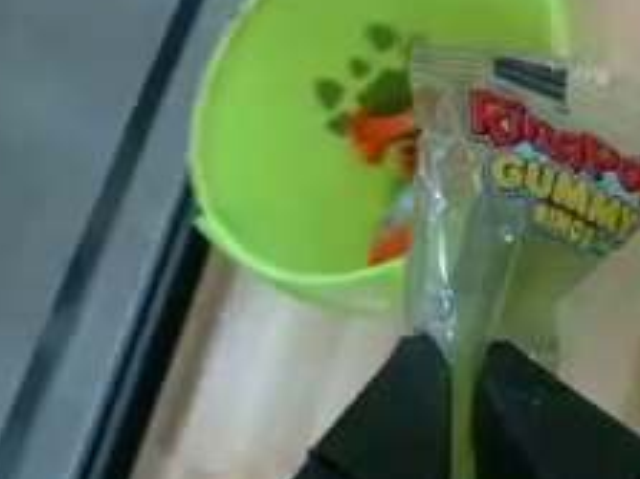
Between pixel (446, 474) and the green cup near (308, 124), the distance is 33.0 cm.
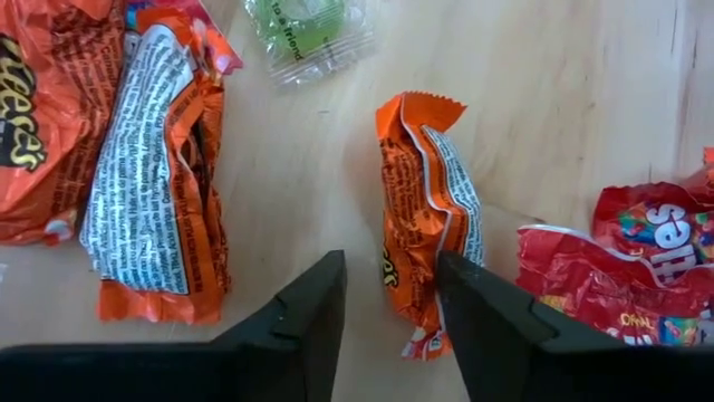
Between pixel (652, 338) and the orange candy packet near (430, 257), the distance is 8.1 cm.
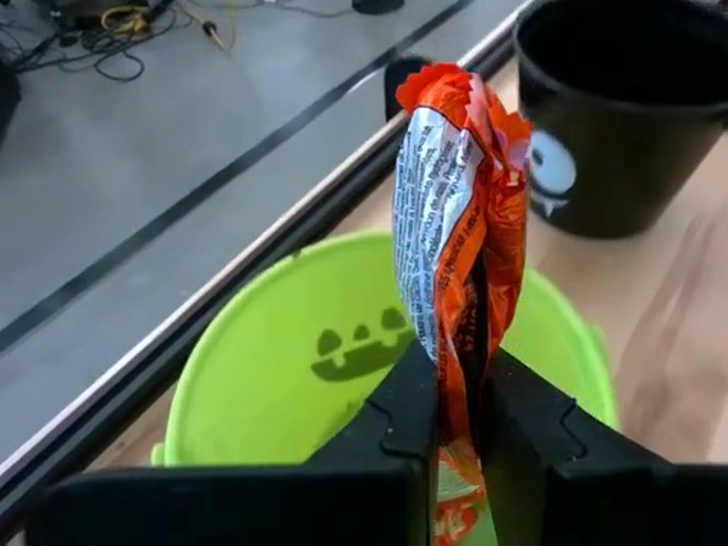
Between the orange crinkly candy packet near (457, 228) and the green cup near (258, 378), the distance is 15.4 cm.
